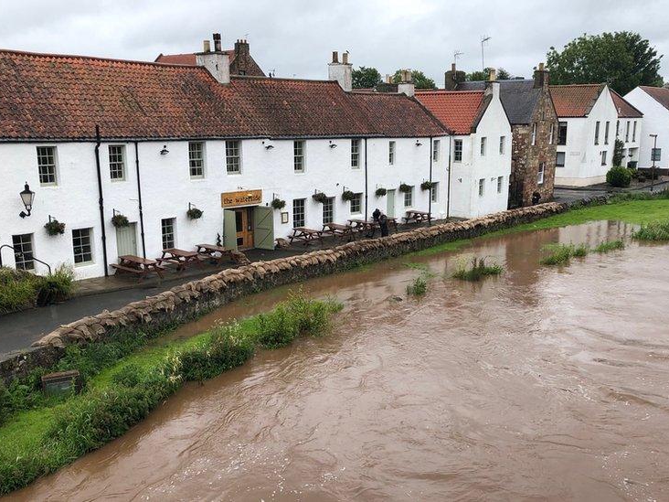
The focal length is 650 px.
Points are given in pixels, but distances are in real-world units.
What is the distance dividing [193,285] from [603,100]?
1614 inches

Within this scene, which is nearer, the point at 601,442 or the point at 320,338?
the point at 601,442

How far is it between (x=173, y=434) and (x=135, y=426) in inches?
34.3

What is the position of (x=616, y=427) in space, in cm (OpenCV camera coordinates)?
(562, 352, 1262)

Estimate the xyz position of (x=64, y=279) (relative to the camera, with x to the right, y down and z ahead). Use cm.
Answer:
(-765, 80, 1895)

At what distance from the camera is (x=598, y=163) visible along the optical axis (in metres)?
50.6

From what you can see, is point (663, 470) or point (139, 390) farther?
point (139, 390)

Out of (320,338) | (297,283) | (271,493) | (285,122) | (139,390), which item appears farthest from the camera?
(285,122)

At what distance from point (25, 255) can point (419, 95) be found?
25.6 metres

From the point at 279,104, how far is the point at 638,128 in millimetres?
41178

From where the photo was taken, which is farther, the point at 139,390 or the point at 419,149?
the point at 419,149

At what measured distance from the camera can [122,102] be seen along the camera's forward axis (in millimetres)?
23227

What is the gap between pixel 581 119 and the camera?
1868 inches

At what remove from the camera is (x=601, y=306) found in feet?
66.5

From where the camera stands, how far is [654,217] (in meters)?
36.3

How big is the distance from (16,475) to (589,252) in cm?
2452

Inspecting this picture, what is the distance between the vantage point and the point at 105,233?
22175 mm

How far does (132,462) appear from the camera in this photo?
12000 millimetres

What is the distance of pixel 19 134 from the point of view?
19.8 m

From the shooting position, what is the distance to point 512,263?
2687 cm

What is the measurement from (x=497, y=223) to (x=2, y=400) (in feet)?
85.7

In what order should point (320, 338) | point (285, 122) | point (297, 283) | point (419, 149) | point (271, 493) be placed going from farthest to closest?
point (419, 149) > point (285, 122) > point (297, 283) > point (320, 338) > point (271, 493)

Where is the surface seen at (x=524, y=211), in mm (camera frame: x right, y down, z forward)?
(10726, -2224, 36088)
